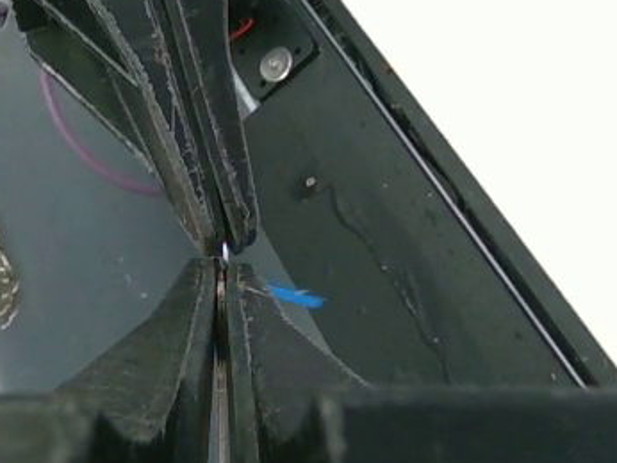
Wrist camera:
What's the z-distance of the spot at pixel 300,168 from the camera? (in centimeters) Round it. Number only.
56
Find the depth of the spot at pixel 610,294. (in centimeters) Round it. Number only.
45
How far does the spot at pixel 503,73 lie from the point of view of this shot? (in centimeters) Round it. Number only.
49
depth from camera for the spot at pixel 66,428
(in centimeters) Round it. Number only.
4
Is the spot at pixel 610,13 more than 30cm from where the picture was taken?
yes
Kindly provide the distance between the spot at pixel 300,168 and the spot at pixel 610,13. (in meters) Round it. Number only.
0.24
